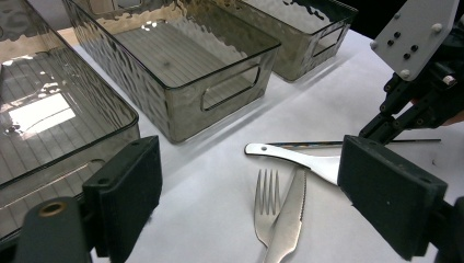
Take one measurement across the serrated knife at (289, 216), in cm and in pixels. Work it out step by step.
True size ≈ 1.9 cm
Edge pixels: (279, 213), (301, 220)
Apparent size = √((301 - 279)² + (220 - 213)²) = 23 px
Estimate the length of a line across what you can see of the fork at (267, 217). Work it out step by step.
True size ≈ 6.5 cm
Edge pixels: (267, 176), (267, 246)
Apparent size = 246 - 176 = 70 px
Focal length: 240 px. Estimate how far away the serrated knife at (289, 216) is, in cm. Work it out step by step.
Distance = focal length · true size / apparent size = 240 · 1.9 / 23 = 19.8 cm
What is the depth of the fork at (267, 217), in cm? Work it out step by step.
Distance = focal length · true size / apparent size = 240 · 6.5 / 70 = 22.3 cm
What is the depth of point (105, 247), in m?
0.07
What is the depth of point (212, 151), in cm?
25.3
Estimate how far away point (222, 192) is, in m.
0.22
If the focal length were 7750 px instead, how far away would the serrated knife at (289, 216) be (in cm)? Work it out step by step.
Distance = focal length · true size / apparent size = 7750 · 1.9 / 23 = 640.2 cm
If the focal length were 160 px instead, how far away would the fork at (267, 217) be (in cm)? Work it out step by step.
Distance = focal length · true size / apparent size = 160 · 6.5 / 70 = 14.9 cm
